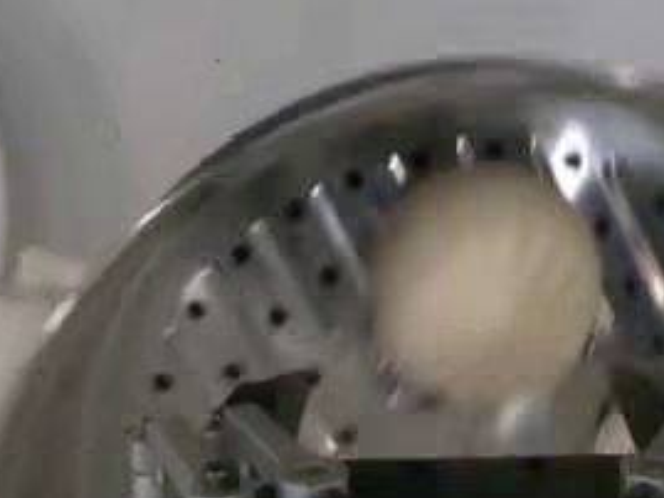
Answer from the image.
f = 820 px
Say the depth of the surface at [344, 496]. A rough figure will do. 0.15 m.
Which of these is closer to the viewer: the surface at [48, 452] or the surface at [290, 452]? The surface at [290, 452].
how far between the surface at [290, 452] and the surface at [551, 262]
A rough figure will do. 0.11 m.
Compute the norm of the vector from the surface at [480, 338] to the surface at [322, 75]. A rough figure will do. 0.22 m.
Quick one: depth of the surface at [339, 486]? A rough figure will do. 0.15 m.
